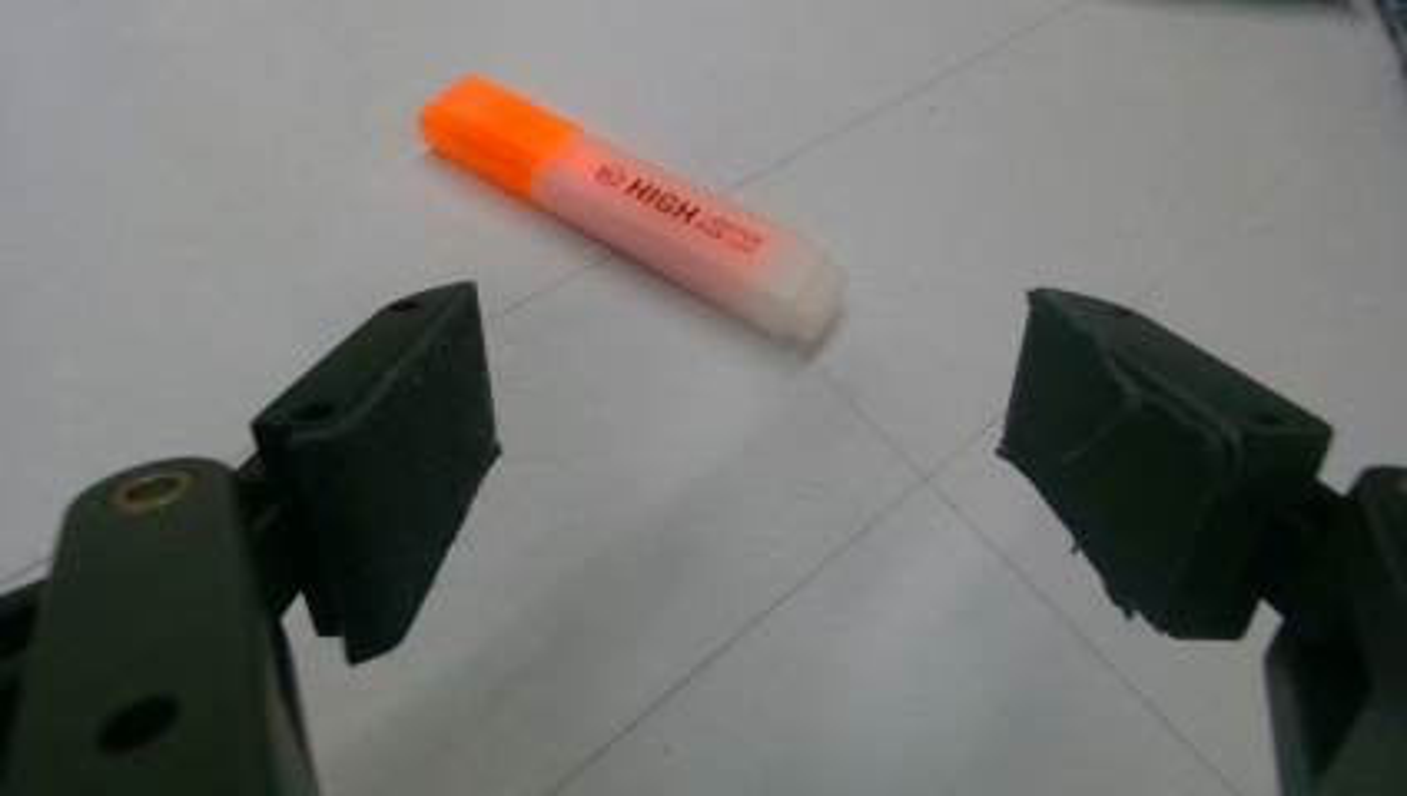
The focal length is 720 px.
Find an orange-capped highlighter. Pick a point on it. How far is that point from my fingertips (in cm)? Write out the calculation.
Where the fingertips would meet: pixel (735, 367), depth: about 10.8 cm
Orange-capped highlighter: pixel (711, 243), depth: about 17.1 cm
Forward = object depth - fingertip depth = 17.1 - 10.8 = 6.3 cm
Right of the fingertips: about -0.3 cm
Down from the fingertips: about -3.2 cm
Total distance = sqrt(forward^2 + right^2 + down^2) = sqrt(6.3^2 + (-0.3)^2 + (-3.2)^2) = 7.1 cm
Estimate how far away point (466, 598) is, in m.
0.140
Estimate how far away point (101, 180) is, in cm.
18.5
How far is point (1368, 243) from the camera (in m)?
0.206
